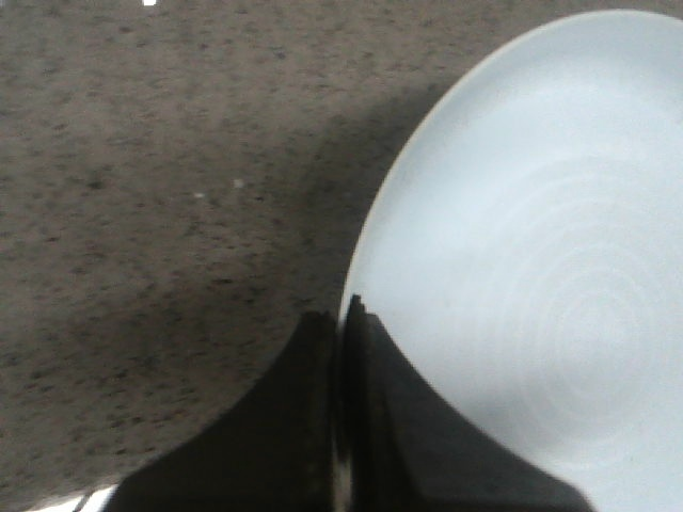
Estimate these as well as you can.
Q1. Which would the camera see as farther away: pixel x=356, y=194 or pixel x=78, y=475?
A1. pixel x=356, y=194

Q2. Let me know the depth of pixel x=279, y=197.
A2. roughly 21.1 centimeters

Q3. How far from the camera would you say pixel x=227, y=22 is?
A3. roughly 22.1 centimeters

